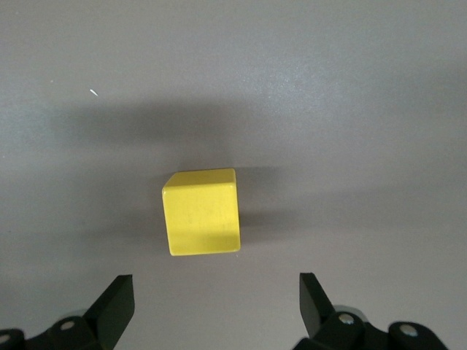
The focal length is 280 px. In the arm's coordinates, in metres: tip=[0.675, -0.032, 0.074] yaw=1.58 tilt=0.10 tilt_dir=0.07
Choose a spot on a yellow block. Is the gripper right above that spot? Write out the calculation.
Yellow block: at (198, 198)
Where the gripper would land: (218, 252)
Gap right in the picture: about -0.013 m
Gap up in the picture: about 0.038 m
Picture right, in the arm's axes = (cos(yaw), sin(yaw)) = (cos(1.58), sin(1.58)) = (-0.009, 1.000)
Picture up, in the arm's axes = (-sin(yaw), cos(yaw)) = (-1.000, -0.009)
Move = gap right * picture right + gap up * picture up = -0.013 * (-0.009, 1.000) + 0.038 * (-1.000, -0.009) = (-0.038, -0.013) m
Goal = tip + move = (0.675, -0.032) + (-0.038, -0.013) = (0.637, -0.045) m
Distance to move = sqrt((-0.038)^2 + (-0.013)^2) = 0.040 m
Lined up (within 0.02 m)? 0.040 >= 0.02, so no
